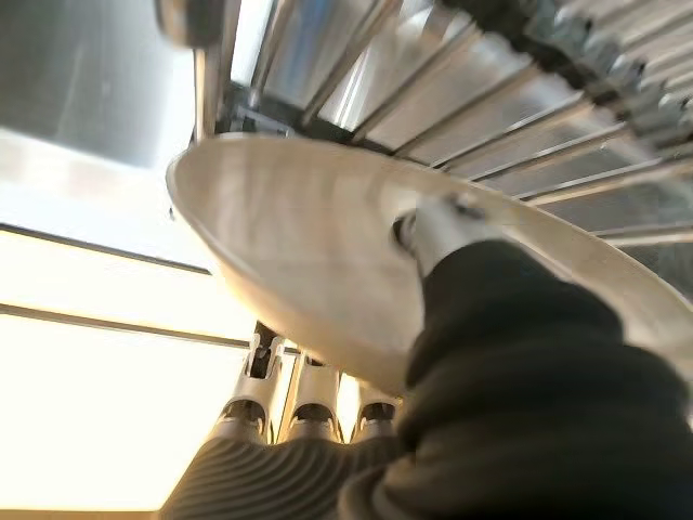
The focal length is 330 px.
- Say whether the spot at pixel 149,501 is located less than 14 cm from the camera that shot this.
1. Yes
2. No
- 2
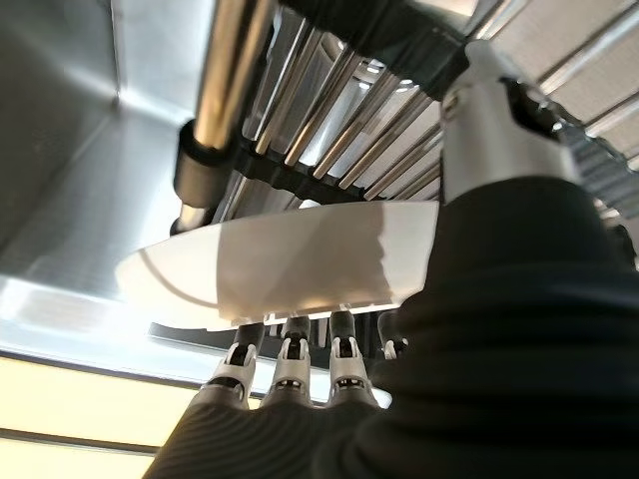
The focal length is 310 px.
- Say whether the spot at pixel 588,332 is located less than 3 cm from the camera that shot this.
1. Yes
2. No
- 2
